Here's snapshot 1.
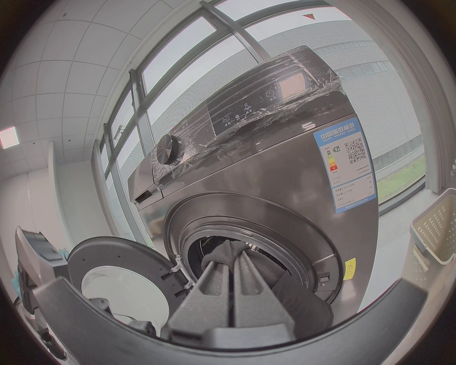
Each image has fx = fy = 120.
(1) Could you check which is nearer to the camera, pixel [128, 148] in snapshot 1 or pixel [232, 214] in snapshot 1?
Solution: Pixel [232, 214] in snapshot 1
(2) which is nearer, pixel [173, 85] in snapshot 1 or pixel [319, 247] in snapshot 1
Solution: Pixel [319, 247] in snapshot 1
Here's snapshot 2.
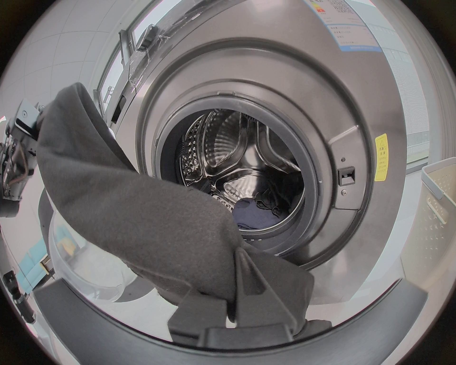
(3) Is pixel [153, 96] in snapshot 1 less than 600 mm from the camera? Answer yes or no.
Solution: No
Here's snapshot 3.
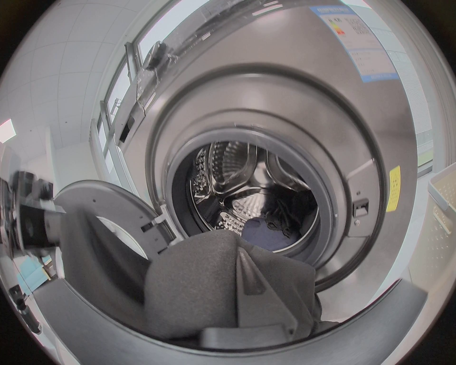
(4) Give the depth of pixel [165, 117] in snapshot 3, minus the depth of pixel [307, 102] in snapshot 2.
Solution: 81 mm
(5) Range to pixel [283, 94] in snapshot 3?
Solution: 105 mm
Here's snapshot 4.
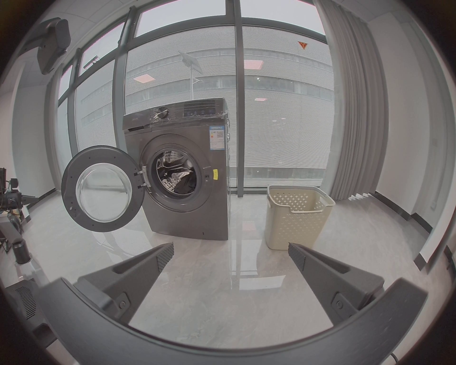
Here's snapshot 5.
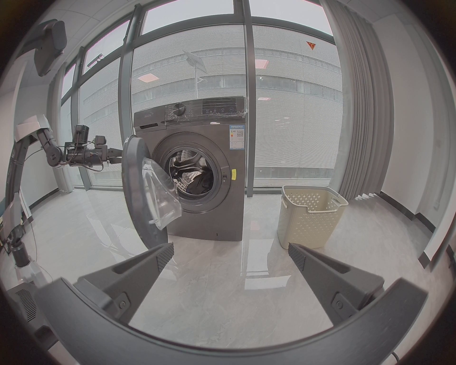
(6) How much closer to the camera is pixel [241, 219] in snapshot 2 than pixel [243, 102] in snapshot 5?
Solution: 118 mm
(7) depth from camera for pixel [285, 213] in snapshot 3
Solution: 325 mm
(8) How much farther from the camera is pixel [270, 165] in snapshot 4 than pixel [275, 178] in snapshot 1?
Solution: 1135 mm
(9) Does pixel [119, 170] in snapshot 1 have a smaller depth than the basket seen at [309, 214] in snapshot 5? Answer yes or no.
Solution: No
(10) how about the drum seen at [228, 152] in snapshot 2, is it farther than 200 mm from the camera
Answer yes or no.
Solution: Yes
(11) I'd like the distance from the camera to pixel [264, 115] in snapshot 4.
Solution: 1085 mm
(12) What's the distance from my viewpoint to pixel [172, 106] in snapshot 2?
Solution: 172 mm
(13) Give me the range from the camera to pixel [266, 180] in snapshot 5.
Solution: 1359 mm
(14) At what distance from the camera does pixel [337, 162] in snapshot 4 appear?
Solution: 1012 mm
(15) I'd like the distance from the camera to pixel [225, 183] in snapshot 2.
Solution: 564 mm
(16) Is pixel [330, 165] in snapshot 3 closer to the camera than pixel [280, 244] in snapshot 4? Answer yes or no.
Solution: Yes
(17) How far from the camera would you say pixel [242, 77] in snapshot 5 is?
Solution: 1013 mm
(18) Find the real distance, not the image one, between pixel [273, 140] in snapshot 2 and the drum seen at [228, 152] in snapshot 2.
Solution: 180 mm
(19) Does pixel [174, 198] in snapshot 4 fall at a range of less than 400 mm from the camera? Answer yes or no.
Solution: No
